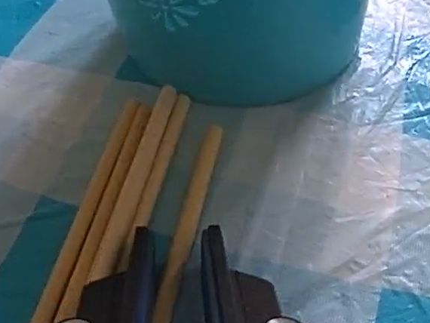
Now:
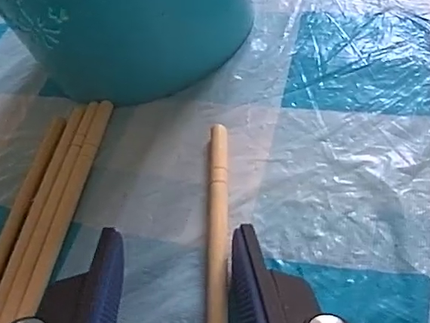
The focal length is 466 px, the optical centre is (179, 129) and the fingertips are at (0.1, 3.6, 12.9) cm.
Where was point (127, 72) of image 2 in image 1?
[246, 71]
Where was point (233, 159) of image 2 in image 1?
[364, 184]
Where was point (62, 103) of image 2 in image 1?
[145, 91]
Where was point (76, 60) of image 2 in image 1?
[190, 48]
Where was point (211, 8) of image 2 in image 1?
[344, 17]
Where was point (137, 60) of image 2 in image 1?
[263, 60]
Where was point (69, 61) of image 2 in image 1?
[181, 48]
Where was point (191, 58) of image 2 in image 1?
[314, 66]
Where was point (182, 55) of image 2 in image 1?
[307, 62]
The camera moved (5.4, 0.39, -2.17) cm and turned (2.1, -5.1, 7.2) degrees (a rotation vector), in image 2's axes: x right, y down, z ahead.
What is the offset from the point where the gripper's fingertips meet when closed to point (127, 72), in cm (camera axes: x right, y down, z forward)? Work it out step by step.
Same point in image 1: (246, 71)
Lens distortion: small
Corrected for the turn = (246, 71) rotated by (-2.1, 5.1, -7.2) degrees = (282, 77)
Disparity in x = 282 - 127 = 155 px
Pixels from centre = 282 - 179 = 103 px
Depth = (focal length × move right - pixels from centre × move ahead) / disparity = (466 × 5.4 - 103 × (-2.17)) / 155 = (2516.4 - (-223.51)) / 155 = 2739.91 / 155 = 17.7 cm
Right of the camera = (x - centre x) × depth / focal length = (127 - 179) × 17.7 / 466 = -2.0 cm
Down from the camera = (y - centre y) × depth / focal length = (72 - 129) × 17.7 / 466 = -2.2 cm
From the fingertips = (right, down, depth) - fingertips = (-2.0, -2.2, 17.7) - (0.1, 3.6, 12.9) = (-2.1, -5.8, 4.8) cm
Between the fingers? no
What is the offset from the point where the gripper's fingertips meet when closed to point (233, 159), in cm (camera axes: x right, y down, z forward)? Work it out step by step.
Same point in image 1: (364, 184)
Lens distortion: large, but it mostly cancels out here
Corrected for the turn = (364, 184) rotated by (-2.1, 5.1, -7.2) degrees = (422, 177)
Disparity in x = 422 - 233 = 189 px
Pixels from centre = 422 - 179 = 243 px
Depth = (focal length × move right - pixels from centre × move ahead) / disparity = (466 × 5.4 - 243 × (-2.17)) / 189 = (2516.4 - (-527.31)) / 189 = 3043.71 / 189 = 16.1 cm
Right of the camera = (x - centre x) × depth / focal length = (233 - 179) × 16.1 / 466 = 1.9 cm
Down from the camera = (y - centre y) × depth / focal length = (159 - 129) × 16.1 / 466 = 1.0 cm
From the fingertips = (right, down, depth) - fingertips = (1.9, 1.0, 16.1) - (0.1, 3.6, 12.9) = (1.8, -2.6, 3.2) cm
Between the fingers? no
